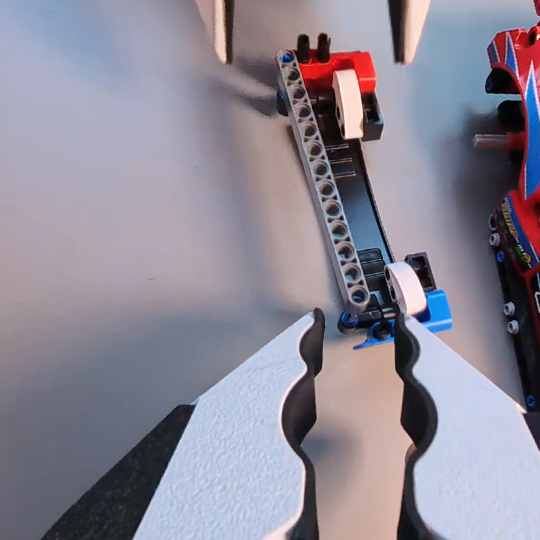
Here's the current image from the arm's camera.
### The spot at pixel (x=293, y=193) — depth?
[A] 6.8cm
[B] 20.4cm
[C] 14.2cm
[D] 9.8cm
[B]

### Which has the lower depth value, the spot at pixel (x=91, y=351) or the spot at pixel (x=417, y=74)?
[A] the spot at pixel (x=91, y=351)
[B] the spot at pixel (x=417, y=74)
[A]

### In this photo, does the spot at pixel (x=514, y=474) lie less than 3.5cm from the point the shot was taken from?
[A] No
[B] Yes
[A]

### The spot at pixel (x=299, y=58) — depth?
[A] 4.9cm
[B] 10.0cm
[C] 20.1cm
[D] 40.4cm
[C]

